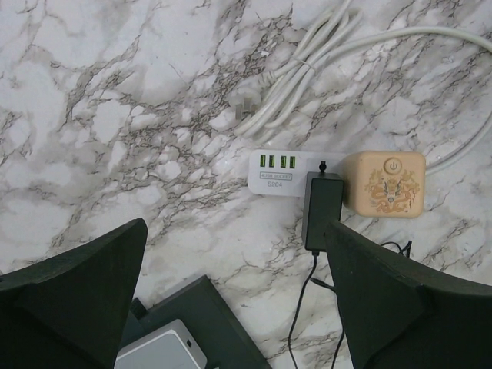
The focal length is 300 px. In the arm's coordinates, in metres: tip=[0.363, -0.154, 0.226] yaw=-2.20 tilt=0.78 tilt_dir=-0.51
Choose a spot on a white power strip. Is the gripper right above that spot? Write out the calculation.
White power strip: pixel (277, 172)
Where the gripper would land: (262, 189)
Offset right in the picture ≈ 0.016 m
Offset up in the picture ≈ 0.018 m
Picture right, in the arm's axes = (cos(yaw), sin(yaw)) = (cos(-2.20), sin(-2.20)) = (-0.589, -0.808)
Picture up, in the arm's axes = (-sin(yaw), cos(yaw)) = (0.808, -0.589)
Move = offset right · picture right + offset up · picture up = 0.016 · (-0.589, -0.808) + 0.018 · (0.808, -0.589) = (0.005, -0.024) m
Target = tip + move = (0.363, -0.154) + (0.005, -0.024) = (0.368, -0.178) m
Distance to move = √(0.005² + (-0.024)²) = 0.025 m
Lined up (within 0.02 m)? 0.025 ≥ 0.02, so no
